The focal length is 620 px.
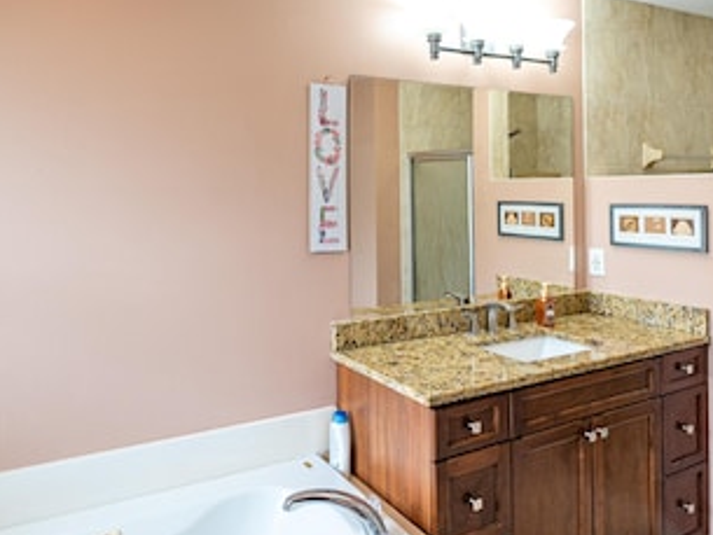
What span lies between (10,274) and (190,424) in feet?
2.43

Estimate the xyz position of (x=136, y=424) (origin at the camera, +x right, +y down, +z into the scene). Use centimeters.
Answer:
(-69, 48, 200)

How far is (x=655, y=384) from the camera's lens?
2.43 meters

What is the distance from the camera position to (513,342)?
8.41 feet

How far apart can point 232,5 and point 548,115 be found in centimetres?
155

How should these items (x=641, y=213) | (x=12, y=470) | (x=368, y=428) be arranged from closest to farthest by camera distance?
(x=12, y=470) → (x=368, y=428) → (x=641, y=213)

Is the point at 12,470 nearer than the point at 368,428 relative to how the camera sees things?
Yes

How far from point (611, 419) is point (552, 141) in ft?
4.02

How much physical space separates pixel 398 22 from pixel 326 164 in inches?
25.9

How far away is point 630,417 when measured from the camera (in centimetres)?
237

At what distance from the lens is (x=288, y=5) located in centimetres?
208

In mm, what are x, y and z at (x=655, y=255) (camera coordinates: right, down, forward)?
(1266, -69, 2711)

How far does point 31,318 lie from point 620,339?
2.09m

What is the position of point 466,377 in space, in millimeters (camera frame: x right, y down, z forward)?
(337, 327, 2017)

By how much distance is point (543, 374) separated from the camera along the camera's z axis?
2.08 metres

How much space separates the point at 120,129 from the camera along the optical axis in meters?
1.85

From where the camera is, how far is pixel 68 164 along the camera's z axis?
1791 mm

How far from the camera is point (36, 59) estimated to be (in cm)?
170

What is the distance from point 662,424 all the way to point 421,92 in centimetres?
155

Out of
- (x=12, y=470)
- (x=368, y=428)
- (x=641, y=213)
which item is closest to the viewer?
(x=12, y=470)

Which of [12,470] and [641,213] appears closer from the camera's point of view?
[12,470]

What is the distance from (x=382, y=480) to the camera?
2137 millimetres
